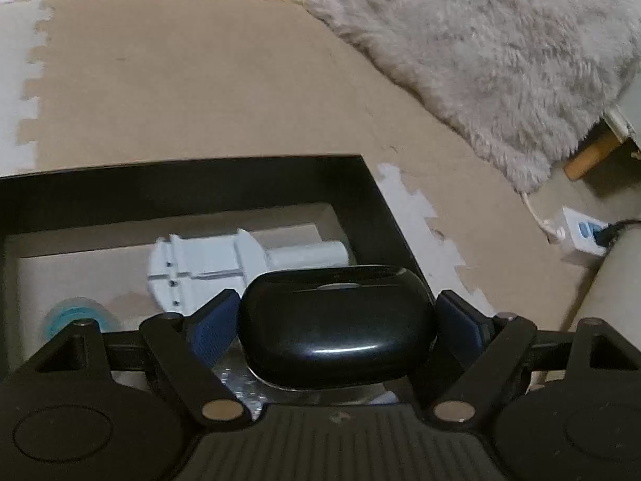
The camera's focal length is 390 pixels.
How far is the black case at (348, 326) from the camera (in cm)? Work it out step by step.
Physical size ≈ 7.3 cm
Opposite edges: (238, 334), (438, 320)
Apparent size = sqrt((438 - 238)^2 + (334 - 320)^2) = 200 px
Distance = focal length * physical size / apparent size = 390 * 7.3 / 200 = 14.2 cm
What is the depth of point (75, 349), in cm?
7.9
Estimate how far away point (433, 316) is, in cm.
14.1
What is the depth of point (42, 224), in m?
0.15
